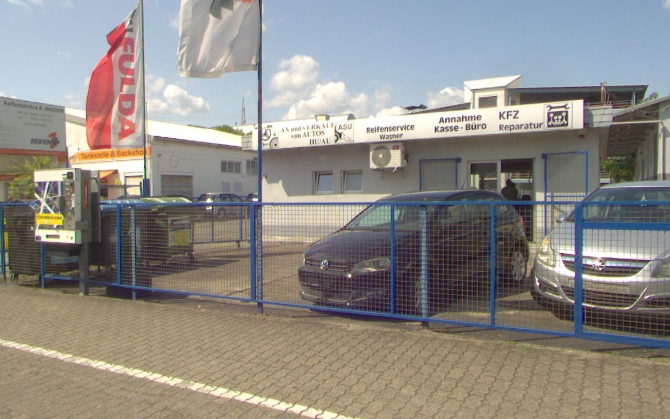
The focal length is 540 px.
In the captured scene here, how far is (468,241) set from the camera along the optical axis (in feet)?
16.7

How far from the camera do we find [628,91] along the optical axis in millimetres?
69703

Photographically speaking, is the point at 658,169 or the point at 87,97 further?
the point at 658,169

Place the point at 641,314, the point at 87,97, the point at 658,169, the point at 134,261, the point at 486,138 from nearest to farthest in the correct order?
the point at 641,314
the point at 134,261
the point at 87,97
the point at 486,138
the point at 658,169

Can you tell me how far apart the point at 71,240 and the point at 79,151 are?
27.3m

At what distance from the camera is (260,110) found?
6194 mm

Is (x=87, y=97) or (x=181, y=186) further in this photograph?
(x=181, y=186)

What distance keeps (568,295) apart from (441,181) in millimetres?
9200

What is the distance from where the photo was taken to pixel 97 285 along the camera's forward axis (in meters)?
8.85

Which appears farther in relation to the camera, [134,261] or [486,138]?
[486,138]

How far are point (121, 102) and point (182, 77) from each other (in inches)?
293

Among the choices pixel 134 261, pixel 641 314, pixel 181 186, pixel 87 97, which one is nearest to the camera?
pixel 641 314

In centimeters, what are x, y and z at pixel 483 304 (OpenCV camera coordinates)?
(183, 114, 695)

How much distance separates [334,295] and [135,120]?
8.38 meters

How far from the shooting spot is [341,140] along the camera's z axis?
1527 centimetres

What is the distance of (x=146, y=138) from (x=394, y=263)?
9.14 metres

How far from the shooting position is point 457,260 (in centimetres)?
515

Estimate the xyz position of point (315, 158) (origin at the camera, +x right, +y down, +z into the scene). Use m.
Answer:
(-0.64, -1.49, 16.43)

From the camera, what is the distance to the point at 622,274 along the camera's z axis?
18.3 feet

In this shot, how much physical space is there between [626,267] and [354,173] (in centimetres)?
1116

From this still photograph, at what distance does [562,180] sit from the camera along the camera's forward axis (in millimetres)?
13540

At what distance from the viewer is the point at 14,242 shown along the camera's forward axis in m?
8.39

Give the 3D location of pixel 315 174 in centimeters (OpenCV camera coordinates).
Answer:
(-64, -105, 1670)
